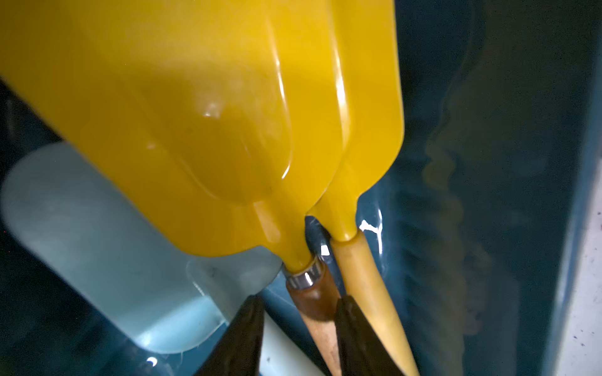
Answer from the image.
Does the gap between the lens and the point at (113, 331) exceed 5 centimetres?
Yes.
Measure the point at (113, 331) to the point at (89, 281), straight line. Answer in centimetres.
2.9 centimetres.
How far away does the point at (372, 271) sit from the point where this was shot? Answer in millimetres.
100 millimetres.
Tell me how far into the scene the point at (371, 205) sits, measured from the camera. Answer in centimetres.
11.0 centimetres.
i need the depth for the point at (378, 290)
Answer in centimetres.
10.1 centimetres.
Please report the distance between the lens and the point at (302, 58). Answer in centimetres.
6.5 centimetres.
